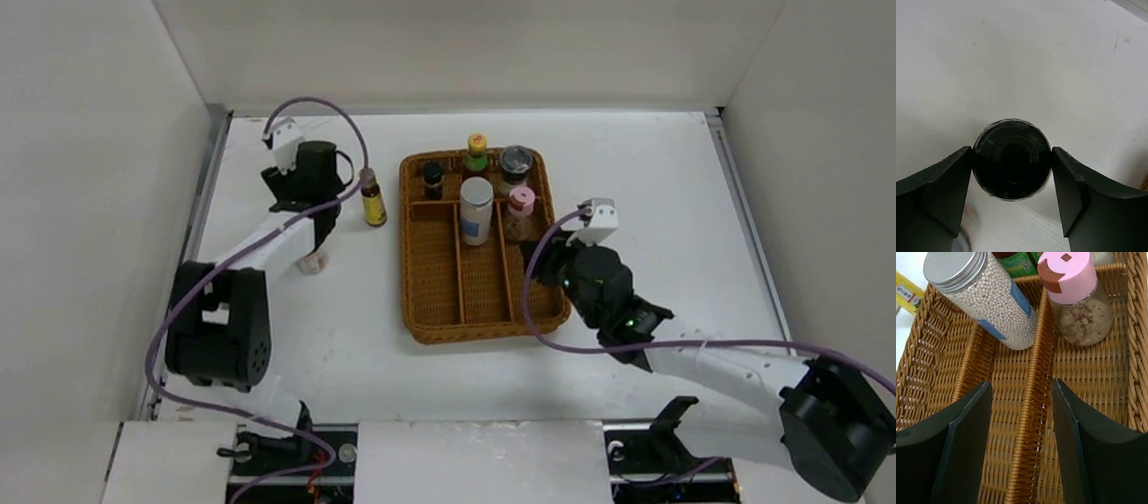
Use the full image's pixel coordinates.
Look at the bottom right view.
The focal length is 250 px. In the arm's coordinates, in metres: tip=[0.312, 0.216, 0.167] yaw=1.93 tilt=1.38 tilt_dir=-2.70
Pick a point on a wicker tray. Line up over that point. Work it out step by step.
Wicker tray: pixel (1135, 324)
Where the gripper would land: (1081, 429)
Error right in the picture ≈ 0.073 m
Error up in the picture ≈ 0.076 m
Picture right, in the arm's axes = (cos(yaw), sin(yaw)) = (cos(1.93), sin(1.93)) = (-0.352, 0.936)
Picture up, in the arm's axes = (-sin(yaw), cos(yaw)) = (-0.936, -0.352)
Move = error right * picture right + error up * picture up = 0.073 * (-0.352, 0.936) + 0.076 * (-0.936, -0.352) = (-0.097, 0.042) m
Target = tip + move = (0.312, 0.216) + (-0.097, 0.042) = (0.215, 0.258) m
Distance to move = sqrt((-0.097)^2 + 0.042^2) = 0.106 m
Lined up already (within 0.02 m)? 0.106 >= 0.02, so no
